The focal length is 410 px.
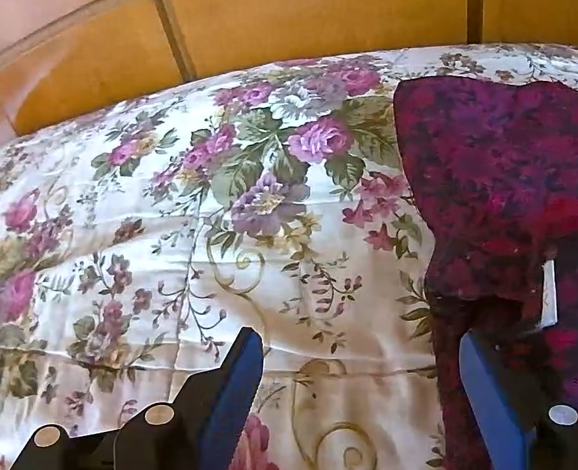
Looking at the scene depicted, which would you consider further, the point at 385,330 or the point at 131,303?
the point at 131,303

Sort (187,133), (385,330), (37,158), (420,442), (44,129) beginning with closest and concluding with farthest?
(420,442) → (385,330) → (187,133) → (37,158) → (44,129)

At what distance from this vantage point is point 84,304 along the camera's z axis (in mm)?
285

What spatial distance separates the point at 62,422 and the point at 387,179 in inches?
11.32

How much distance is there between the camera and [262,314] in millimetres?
243

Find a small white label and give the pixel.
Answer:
[550,294]

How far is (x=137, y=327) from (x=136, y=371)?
0.034 meters

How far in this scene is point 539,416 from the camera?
0.067 m

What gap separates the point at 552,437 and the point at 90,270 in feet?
1.055

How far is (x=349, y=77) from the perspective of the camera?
1.275ft

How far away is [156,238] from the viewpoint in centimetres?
30.7

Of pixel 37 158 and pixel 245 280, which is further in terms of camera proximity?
pixel 37 158

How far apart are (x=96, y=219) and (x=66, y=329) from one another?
0.118 m

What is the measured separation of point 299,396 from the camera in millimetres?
201

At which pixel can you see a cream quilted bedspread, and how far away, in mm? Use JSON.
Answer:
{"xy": [152, 258], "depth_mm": 297}

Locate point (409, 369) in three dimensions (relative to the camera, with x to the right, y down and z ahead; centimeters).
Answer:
(6.1, 7.0, 19.6)

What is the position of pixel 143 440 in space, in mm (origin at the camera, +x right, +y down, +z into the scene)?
(-31, 40, 71)

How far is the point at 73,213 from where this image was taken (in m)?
0.369

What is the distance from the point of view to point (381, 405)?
18.7 cm
